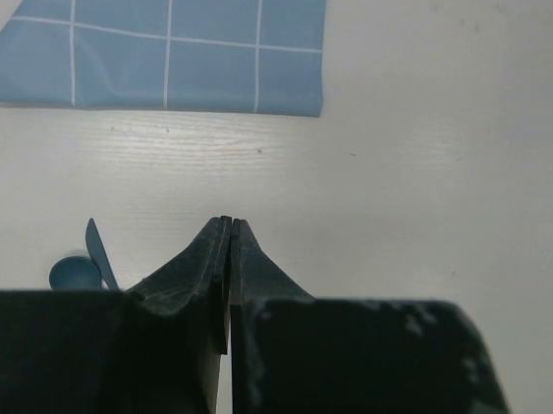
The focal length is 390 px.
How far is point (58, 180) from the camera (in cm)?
35.9
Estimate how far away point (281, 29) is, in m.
0.36
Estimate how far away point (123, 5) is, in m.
0.34
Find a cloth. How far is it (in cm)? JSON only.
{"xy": [210, 26], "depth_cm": 35.6}
